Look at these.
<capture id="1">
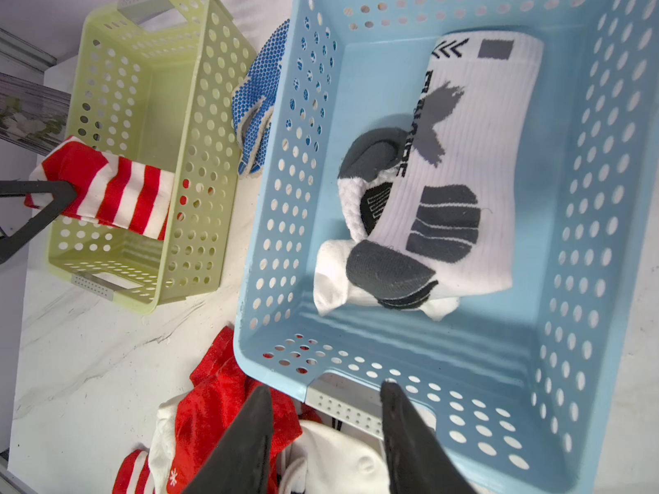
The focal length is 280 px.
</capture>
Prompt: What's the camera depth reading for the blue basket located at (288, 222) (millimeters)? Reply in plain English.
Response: Roughly 238 mm from the viewpoint.

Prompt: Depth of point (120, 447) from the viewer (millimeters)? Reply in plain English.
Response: The depth is 377 mm.

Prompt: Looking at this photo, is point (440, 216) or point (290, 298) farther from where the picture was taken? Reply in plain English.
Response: My answer is point (290, 298).

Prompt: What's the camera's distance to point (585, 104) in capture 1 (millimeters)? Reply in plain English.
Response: About 187 mm from the camera.

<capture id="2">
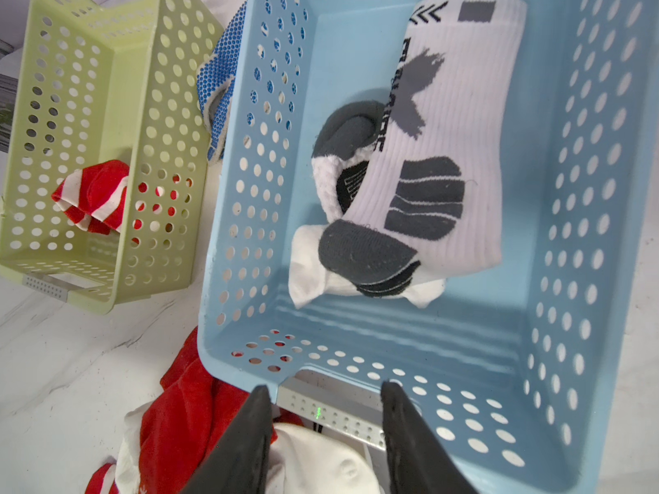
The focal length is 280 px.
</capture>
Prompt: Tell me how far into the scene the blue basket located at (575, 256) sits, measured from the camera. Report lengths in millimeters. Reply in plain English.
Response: I'd estimate 144 mm.

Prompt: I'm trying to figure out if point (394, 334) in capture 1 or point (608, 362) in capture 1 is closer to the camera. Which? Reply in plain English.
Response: Point (608, 362) in capture 1, it seems.

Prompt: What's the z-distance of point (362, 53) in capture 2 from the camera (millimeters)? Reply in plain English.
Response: Looks like 236 mm.

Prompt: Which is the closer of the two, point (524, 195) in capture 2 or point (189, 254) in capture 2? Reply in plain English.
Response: Going with point (524, 195) in capture 2.

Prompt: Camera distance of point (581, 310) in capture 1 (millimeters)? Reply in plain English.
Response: About 155 mm.

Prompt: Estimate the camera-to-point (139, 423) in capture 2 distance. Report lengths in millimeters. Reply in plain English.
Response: 251 mm or so.

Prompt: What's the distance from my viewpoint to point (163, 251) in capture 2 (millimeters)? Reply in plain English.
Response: It's about 259 mm away.

